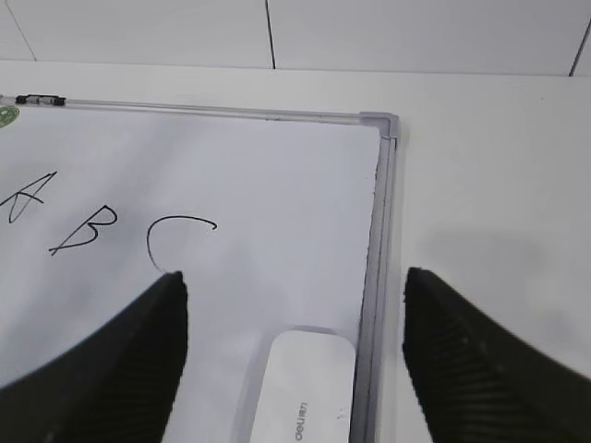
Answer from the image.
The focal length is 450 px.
Question: To point the jaws dead-on at the white eraser at pixel [307, 391], how much should they move horizontally and vertically in the gripper's own frame? In centimeters, please. Positive means right and down.
Answer: 1.1, 16.4

Question: Advance the TCP 20 centimetres along its approach direction: would it remain short of the white eraser at pixel [307, 391]? Reply YES or NO.
Answer: NO

